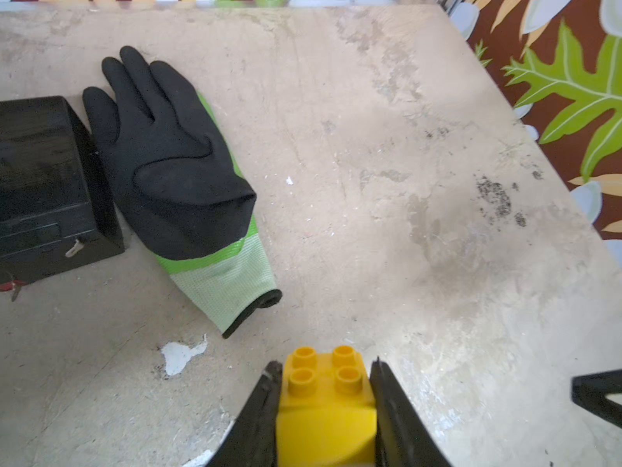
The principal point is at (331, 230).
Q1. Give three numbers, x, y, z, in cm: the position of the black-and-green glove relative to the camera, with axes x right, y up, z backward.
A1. (-11.6, 2.5, -21.0)

